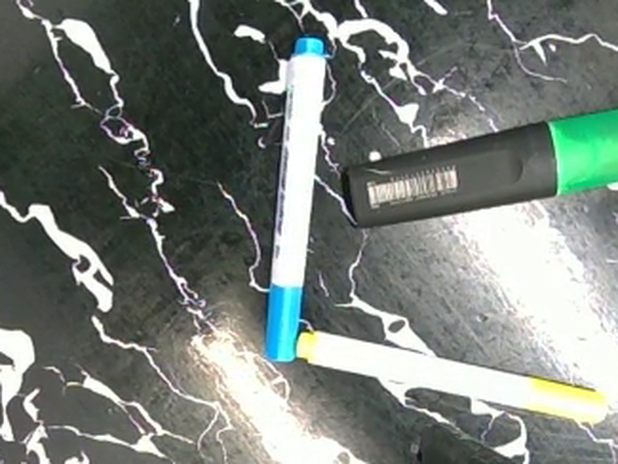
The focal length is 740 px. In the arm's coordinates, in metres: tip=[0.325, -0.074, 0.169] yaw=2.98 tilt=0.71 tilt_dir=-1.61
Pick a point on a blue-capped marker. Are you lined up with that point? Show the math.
Blue-capped marker: pixel (307, 67)
Spot straight below the gripper: (255, 326)
Error right in the image ≈ 0.018 m
Error up in the image ≈ 0.099 m
Image right, in the arm's axes = (cos(yaw), sin(yaw)) = (cos(2.98), sin(2.98)) = (-0.987, 0.161)
Image up, in the arm's axes = (-sin(yaw), cos(yaw)) = (-0.161, -0.987)
Move = error right × image right + error up × image up = 0.018 × (-0.987, 0.161) + 0.099 × (-0.161, -0.987) = (-0.034, -0.095) m
Goal = tip + move = (0.325, -0.074) + (-0.034, -0.095) = (0.291, -0.169) m
Distance to move = √((-0.034)² + (-0.095)²) = 0.101 m
Lined up (within 0.02 m)? 0.101 ≥ 0.02, so no
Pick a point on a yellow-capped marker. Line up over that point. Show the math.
Yellow-capped marker: pixel (409, 367)
Spot straight below the gripper: (255, 326)
Error right in the image ≈ 0.063 m
Error up in the image ≈ -0.015 m
Image right, in the arm's axes = (cos(yaw), sin(yaw)) = (cos(2.98), sin(2.98)) = (-0.987, 0.161)
Image up, in the arm's axes = (-sin(yaw), cos(yaw)) = (-0.161, -0.987)
Move = error right × image right + error up × image up = 0.063 × (-0.987, 0.161) + (-0.015) × (-0.161, -0.987) = (-0.060, 0.025) m
Goal = tip + move = (0.325, -0.074) + (-0.060, 0.025) = (0.265, -0.049) m
Distance to move = √((-0.060)² + 0.025²) = 0.065 m
Already lined up (within 0.02 m)? 0.065 ≥ 0.02, so no
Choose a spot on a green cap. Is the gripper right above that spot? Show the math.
Green cap: pixel (603, 149)
Spot straight below the gripper: (255, 326)
Error right in the image ≈ 0.124 m
Error up in the image ≈ 0.070 m
Image right, in the arm's axes = (cos(yaw), sin(yaw)) = (cos(2.98), sin(2.98)) = (-0.987, 0.161)
Image up, in the arm's axes = (-sin(yaw), cos(yaw)) = (-0.161, -0.987)
Move = error right × image right + error up × image up = 0.124 × (-0.987, 0.161) + 0.070 × (-0.161, -0.987) = (-0.134, -0.049) m
Goal = tip + move = (0.325, -0.074) + (-0.134, -0.049) = (0.191, -0.123) m
Distance to move = √((-0.134)² + (-0.049)²) = 0.143 m
Lined up (within 0.02 m)? 0.143 ≥ 0.02, so no
